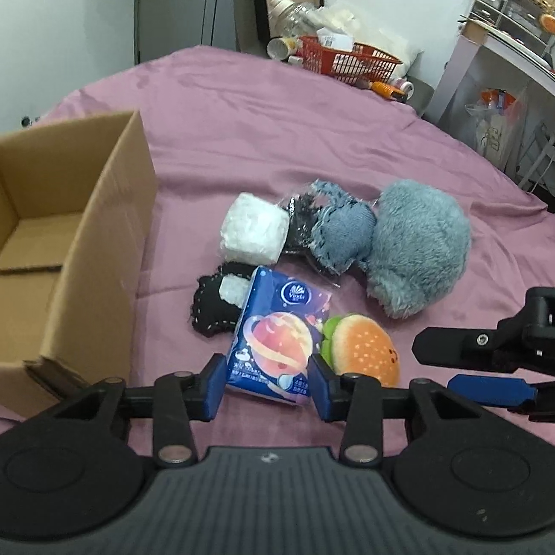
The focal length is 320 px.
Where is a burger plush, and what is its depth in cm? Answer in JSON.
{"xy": [362, 348], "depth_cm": 16.9}
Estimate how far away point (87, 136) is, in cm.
19.3
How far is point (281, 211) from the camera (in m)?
0.206
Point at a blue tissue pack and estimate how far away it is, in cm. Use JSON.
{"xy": [277, 337], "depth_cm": 16.7}
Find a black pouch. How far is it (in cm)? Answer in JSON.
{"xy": [215, 301], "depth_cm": 19.1}
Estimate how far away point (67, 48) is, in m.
0.850
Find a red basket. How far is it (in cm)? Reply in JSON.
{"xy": [341, 58], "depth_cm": 46.9}
